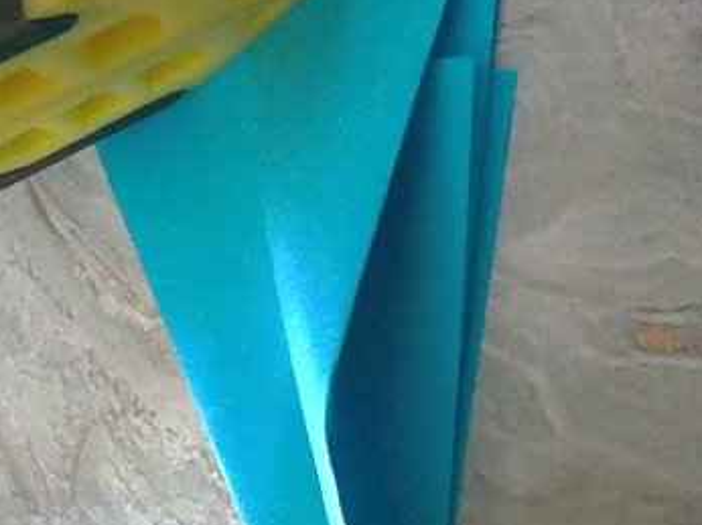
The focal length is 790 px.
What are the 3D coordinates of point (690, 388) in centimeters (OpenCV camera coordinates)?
(3.0, 1.1, 7.0)

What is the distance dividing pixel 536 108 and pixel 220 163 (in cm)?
5.0

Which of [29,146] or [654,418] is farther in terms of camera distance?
[29,146]

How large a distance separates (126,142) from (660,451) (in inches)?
3.66

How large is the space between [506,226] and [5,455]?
141mm

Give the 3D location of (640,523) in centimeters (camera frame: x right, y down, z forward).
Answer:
(2.7, 2.5, 7.3)

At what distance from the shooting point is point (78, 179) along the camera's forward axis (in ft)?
0.488

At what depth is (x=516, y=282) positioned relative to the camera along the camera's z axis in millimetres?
82

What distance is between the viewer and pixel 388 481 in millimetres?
93

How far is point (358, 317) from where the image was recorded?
9.5 cm

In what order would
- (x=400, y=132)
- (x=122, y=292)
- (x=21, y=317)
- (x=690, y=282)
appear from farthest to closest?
(x=21, y=317), (x=122, y=292), (x=400, y=132), (x=690, y=282)

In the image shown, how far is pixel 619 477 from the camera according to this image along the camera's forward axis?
74 mm

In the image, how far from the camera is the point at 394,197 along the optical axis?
0.091 metres

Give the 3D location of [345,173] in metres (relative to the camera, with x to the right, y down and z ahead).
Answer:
(-0.001, -0.011, 0.096)

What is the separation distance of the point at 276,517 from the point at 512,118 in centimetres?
6.2

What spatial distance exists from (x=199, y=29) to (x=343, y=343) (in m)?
0.040

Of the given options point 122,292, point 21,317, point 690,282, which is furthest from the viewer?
point 21,317

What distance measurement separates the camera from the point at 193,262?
120mm

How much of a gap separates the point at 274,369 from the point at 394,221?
0.101ft

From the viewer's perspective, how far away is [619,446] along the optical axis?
0.074 m

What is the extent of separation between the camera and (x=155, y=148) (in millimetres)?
124

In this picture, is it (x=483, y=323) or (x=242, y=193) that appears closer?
(x=483, y=323)
